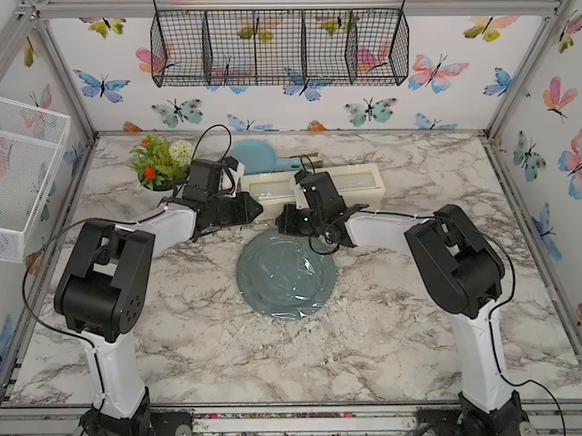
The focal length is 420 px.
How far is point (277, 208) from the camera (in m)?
0.98
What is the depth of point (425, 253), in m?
0.57
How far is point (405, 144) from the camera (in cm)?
121.5
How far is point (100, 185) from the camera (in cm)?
111.8
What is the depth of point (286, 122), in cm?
124.3
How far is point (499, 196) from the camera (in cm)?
109.8
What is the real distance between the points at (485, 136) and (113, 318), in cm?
114.8
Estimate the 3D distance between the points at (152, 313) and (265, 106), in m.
0.63
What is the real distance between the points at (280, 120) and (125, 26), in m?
0.48
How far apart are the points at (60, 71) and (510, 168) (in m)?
1.24
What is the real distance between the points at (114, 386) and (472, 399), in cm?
53.6
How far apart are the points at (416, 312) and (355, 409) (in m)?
0.24
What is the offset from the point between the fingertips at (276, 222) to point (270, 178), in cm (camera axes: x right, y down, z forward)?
-1.5, -10.5, 1.0
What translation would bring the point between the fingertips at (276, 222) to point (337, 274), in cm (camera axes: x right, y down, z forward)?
13.5, 11.0, -6.8
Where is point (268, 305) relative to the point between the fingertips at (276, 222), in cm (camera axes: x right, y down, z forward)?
-1.8, 16.1, -13.0
